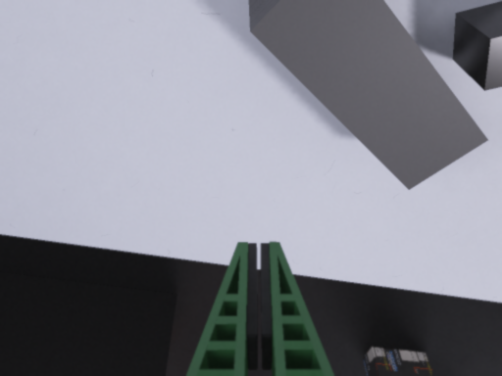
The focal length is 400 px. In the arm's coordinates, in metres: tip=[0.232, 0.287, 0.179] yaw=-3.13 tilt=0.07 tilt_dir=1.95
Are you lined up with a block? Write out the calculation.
Block: at (370, 80)
Spot straight below the gripper: (249, 35)
Offset right in the image ≈ 0.064 m
Offset up in the image ≈ -0.007 m
Image right, in the arm's axes = (cos(yaw), sin(yaw)) = (cos(-3.13), sin(-3.13)) = (-1.000, -0.012)
Image up, in the arm's axes = (-sin(yaw), cos(yaw)) = (0.012, -1.000)
Move = offset right × image right + offset up × image up = 0.064 × (-1.000, -0.012) + (-0.007) × (0.012, -1.000) = (-0.064, 0.006) m
New position = tip + move = (0.232, 0.287) + (-0.064, 0.006) = (0.168, 0.293) m
Distance to move = √((-0.064)² + 0.006²) = 0.064 m
Lined up (within 0.02 m)? 0.064 ≥ 0.02, so no
